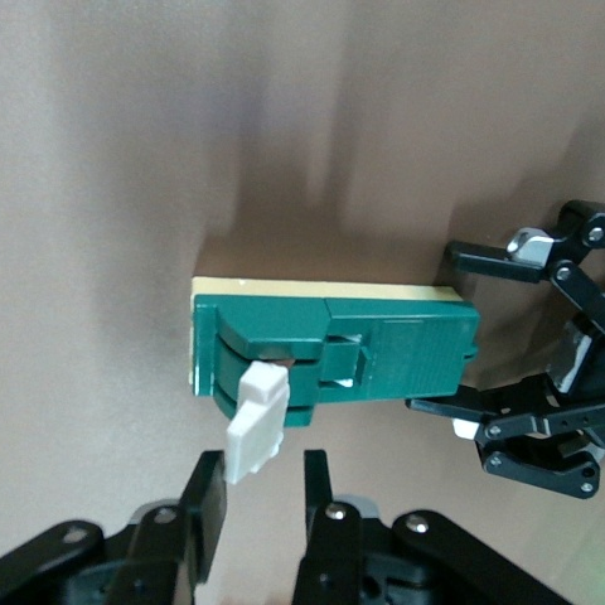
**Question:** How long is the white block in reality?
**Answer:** 3.6cm

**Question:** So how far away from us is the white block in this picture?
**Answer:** 14.8cm

